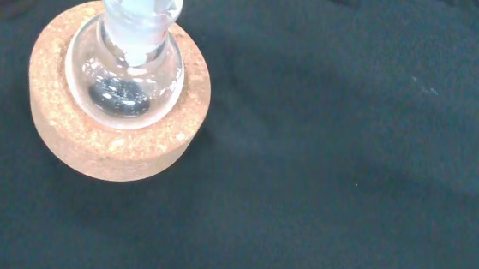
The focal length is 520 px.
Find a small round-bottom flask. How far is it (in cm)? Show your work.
Position in the image: (123, 57)
Opposite edges: (67, 54), (180, 54)
Size in pixels = 180 − 67 = 113 px
Actual size ≈ 4.7 cm
Distance from the camera = focal length × actual size / size in pixels = 520 × 4.7 / 113 = 21.6 cm
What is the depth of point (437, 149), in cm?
30.2
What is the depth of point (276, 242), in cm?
25.4
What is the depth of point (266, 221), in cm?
25.6
